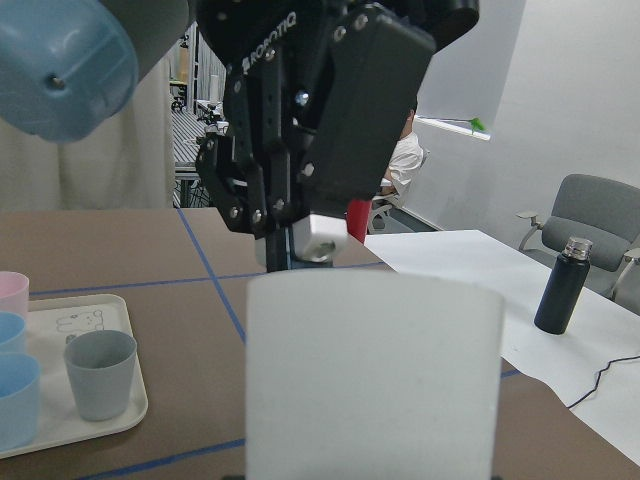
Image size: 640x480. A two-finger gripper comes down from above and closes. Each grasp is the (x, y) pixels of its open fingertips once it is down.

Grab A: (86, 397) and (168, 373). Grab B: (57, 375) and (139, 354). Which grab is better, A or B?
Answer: B

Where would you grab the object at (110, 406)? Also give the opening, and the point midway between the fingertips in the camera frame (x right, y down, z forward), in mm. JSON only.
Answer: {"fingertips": [[58, 375], [143, 362]], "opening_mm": 90, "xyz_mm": [-255, 151, 537]}

